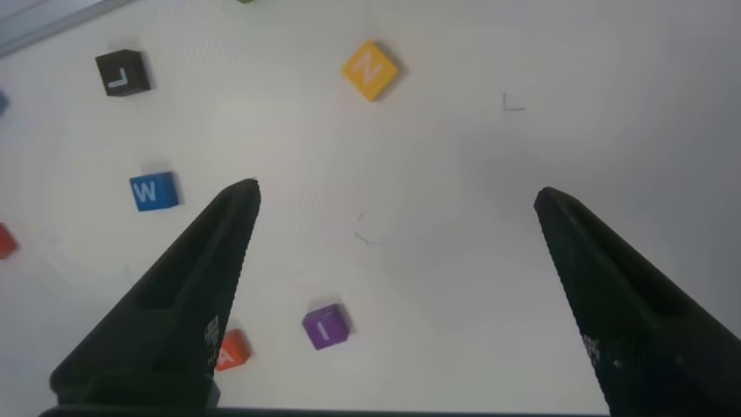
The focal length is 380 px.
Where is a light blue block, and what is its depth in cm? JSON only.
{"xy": [153, 187], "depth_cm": 30.7}
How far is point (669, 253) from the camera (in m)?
0.269
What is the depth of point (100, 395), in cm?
6.1
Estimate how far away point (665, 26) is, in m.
0.235
